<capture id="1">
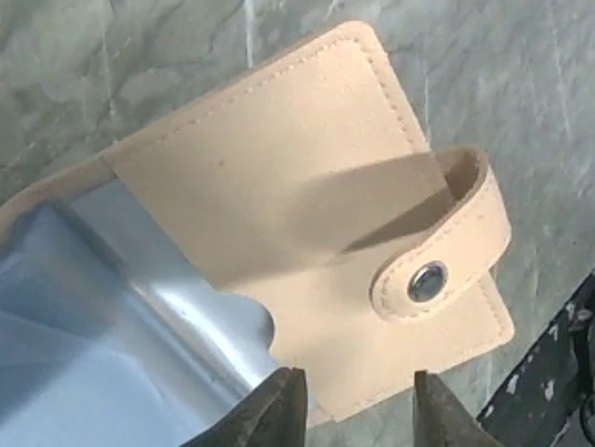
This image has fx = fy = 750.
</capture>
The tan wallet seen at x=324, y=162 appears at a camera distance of 6.4 inches.
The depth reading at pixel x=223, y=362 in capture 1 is 7.8 inches.
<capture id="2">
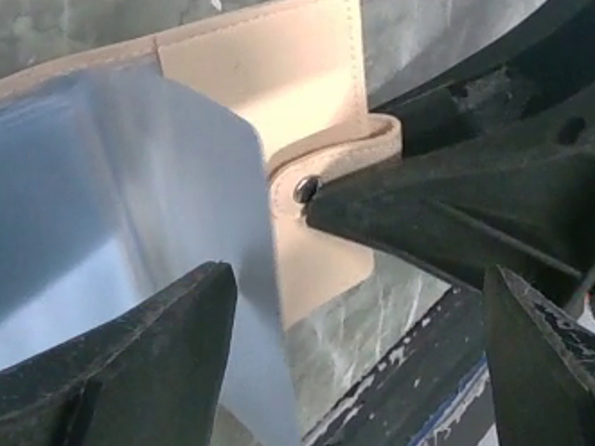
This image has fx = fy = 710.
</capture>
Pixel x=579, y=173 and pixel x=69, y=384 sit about 5.4 inches from each other.
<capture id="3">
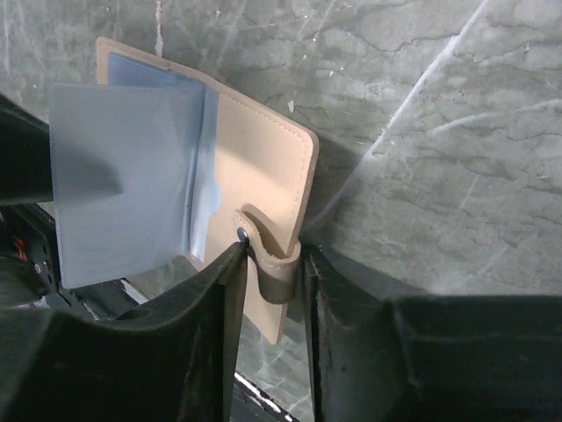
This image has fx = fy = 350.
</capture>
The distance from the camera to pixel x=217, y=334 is 3.8 inches.
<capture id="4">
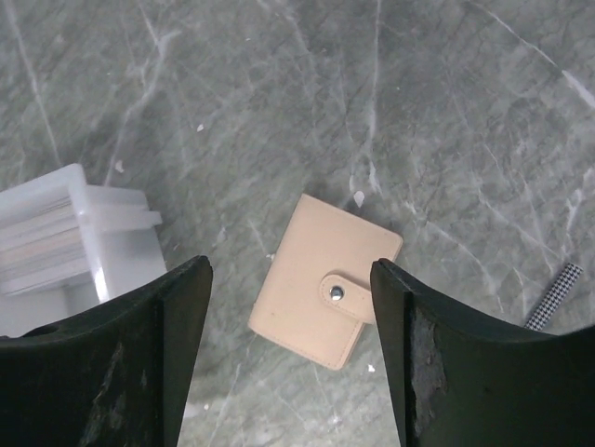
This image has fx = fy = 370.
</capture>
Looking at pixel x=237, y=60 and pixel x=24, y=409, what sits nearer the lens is pixel x=24, y=409.
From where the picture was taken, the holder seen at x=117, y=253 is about 9.0 inches away.
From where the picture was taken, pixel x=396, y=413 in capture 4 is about 4.3 inches away.
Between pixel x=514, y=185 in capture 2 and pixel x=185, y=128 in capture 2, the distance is 3.5 inches.
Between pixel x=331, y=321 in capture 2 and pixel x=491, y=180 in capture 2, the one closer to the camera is pixel x=491, y=180 in capture 2.
